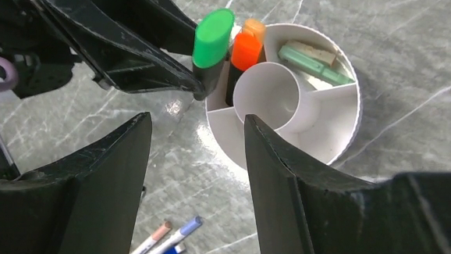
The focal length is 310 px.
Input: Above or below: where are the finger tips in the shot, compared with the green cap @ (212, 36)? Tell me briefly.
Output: In the shot, the finger tips are below the green cap @ (212, 36).
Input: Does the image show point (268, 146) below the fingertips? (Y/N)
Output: Y.
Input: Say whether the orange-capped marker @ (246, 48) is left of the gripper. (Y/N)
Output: N.
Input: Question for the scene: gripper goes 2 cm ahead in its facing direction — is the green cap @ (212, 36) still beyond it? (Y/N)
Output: Y.
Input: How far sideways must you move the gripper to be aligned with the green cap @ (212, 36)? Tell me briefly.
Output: Roughly 0.8 cm to the right for the green cap @ (212, 36).
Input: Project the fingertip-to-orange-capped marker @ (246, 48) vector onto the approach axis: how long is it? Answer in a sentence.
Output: It's 12.5 cm.
